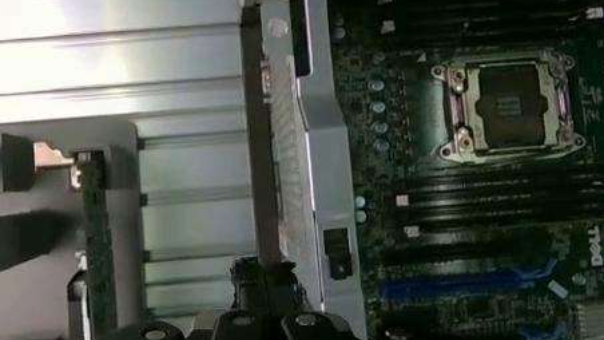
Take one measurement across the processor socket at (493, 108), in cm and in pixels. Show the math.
Real size ≈ 8.7 cm
Endpoints: (446, 113), (570, 101)
Apparent size = sqrt((570 - 446)^2 + (113 - 101)^2) = 125 px
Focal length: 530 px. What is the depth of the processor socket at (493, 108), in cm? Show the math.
Depth = focal length * real size / apparent size = 530 * 8.7 / 125 = 36.9 cm
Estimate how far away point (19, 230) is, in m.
0.304
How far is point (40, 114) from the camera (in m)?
0.381
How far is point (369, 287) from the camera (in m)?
0.352
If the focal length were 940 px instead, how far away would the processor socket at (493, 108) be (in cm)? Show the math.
Depth = focal length * real size / apparent size = 940 * 8.7 / 125 = 65.4 cm
